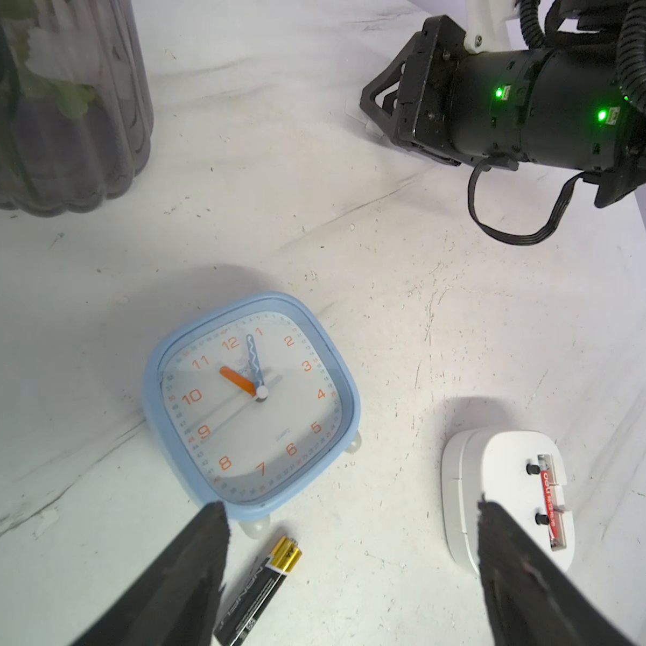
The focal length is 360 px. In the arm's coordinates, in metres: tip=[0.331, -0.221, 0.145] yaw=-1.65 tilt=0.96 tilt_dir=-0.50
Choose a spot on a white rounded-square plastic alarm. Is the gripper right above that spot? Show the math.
White rounded-square plastic alarm: pixel (503, 465)
Going straight down, the gripper lands at: (269, 503)
Offset right in the picture: about 0.160 m
Offset up in the picture: about 0.014 m
Picture right, in the arm's axes = (cos(yaw), sin(yaw)) = (cos(-1.65), sin(-1.65)) = (-0.079, -0.997)
Picture up, in the arm's axes = (-sin(yaw), cos(yaw)) = (0.997, -0.079)
Move = offset right * picture right + offset up * picture up = 0.160 * (-0.079, -0.997) + 0.014 * (0.997, -0.079) = (0.001, -0.161) m
Goal = tip + move = (0.331, -0.221) + (0.001, -0.161) = (0.332, -0.382) m
Distance to move = sqrt(0.001^2 + (-0.161)^2) = 0.161 m
Lined up (within 0.02 m)? 0.161 >= 0.02, so no
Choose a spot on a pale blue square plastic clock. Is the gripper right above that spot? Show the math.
Pale blue square plastic clock: pixel (252, 402)
Going straight down, the gripper lands at: (269, 503)
Offset right in the picture: about -0.007 m
Offset up in the picture: about 0.041 m
Picture right, in the arm's axes = (cos(yaw), sin(yaw)) = (cos(-1.65), sin(-1.65)) = (-0.079, -0.997)
Picture up, in the arm's axes = (-sin(yaw), cos(yaw)) = (0.997, -0.079)
Move = offset right * picture right + offset up * picture up = -0.007 * (-0.079, -0.997) + 0.041 * (0.997, -0.079) = (0.041, 0.004) m
Goal = tip + move = (0.331, -0.221) + (0.041, 0.004) = (0.372, -0.217) m
Distance to move = sqrt(0.041^2 + 0.004^2) = 0.041 m
Lined up (within 0.02 m)? 0.041 >= 0.02, so no
